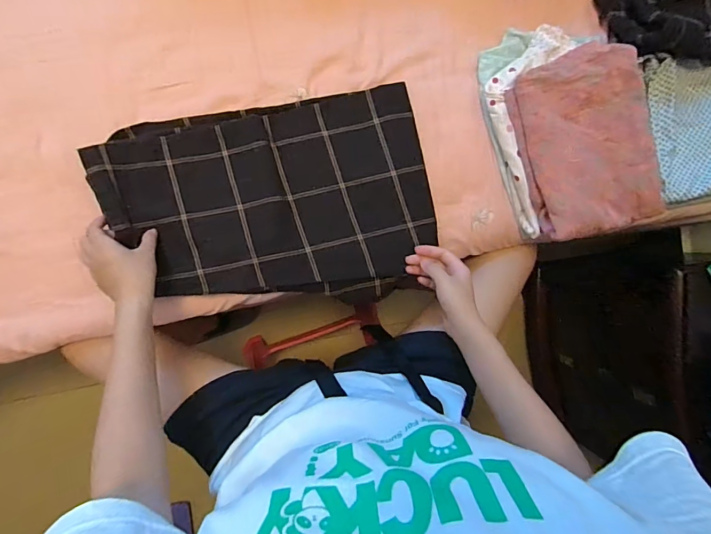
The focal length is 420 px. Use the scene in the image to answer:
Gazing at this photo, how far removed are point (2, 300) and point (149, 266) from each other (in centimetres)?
24.4

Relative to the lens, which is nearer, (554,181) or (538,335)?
(554,181)

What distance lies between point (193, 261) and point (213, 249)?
0.03 meters

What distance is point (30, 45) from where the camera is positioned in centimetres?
56.1

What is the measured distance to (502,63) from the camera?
628 millimetres

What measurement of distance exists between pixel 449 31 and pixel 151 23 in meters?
0.43

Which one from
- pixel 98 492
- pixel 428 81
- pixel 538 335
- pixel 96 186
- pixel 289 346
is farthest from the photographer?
pixel 538 335

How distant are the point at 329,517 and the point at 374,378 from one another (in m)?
0.27

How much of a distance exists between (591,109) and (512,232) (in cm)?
19.8

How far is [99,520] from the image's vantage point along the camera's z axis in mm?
325

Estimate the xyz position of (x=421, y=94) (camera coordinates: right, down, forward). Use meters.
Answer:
(0.097, -0.253, 0.622)

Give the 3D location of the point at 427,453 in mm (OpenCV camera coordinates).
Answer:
(54, 141, 321)

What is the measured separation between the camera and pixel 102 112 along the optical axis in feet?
1.89

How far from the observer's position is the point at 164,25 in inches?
23.30

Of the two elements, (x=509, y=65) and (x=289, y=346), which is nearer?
(x=509, y=65)

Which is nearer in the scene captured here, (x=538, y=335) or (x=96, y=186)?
(x=96, y=186)

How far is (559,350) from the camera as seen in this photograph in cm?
105.9

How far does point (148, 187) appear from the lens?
56.8 cm

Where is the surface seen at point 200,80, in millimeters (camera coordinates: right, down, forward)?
(-217, -261, 595)

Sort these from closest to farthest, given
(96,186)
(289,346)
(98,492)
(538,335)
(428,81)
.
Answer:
(98,492) → (96,186) → (428,81) → (289,346) → (538,335)

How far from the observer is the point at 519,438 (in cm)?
47.1

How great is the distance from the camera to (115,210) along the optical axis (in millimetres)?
555

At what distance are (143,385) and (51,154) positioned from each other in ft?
1.15
